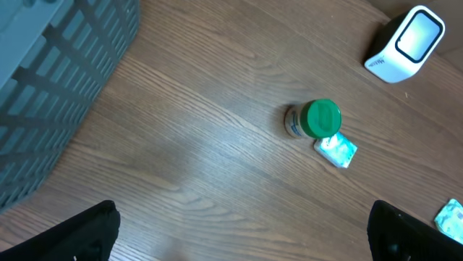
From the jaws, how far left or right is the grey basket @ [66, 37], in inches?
Left: 5.3 in
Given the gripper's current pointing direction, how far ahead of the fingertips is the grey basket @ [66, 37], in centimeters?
13.3 cm
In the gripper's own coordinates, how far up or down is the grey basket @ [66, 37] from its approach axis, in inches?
Up: 2.3 in
